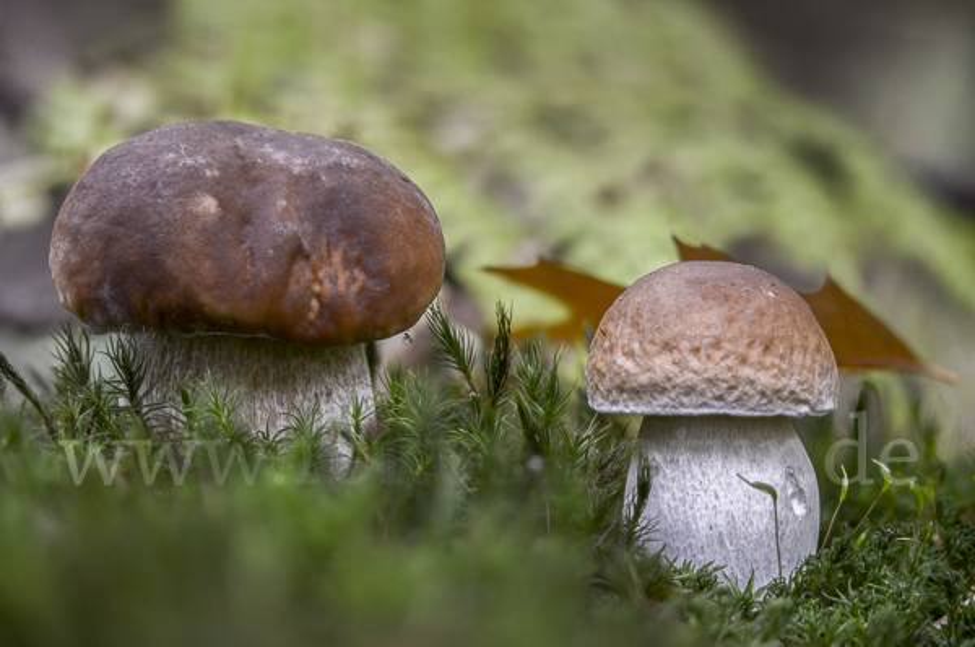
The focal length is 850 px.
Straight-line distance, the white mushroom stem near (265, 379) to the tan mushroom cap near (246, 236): 4 centimetres.
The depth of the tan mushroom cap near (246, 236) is 18 centimetres.
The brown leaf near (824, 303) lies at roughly 23 centimetres from the camera.
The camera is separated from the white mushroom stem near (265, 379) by 21 centimetres.
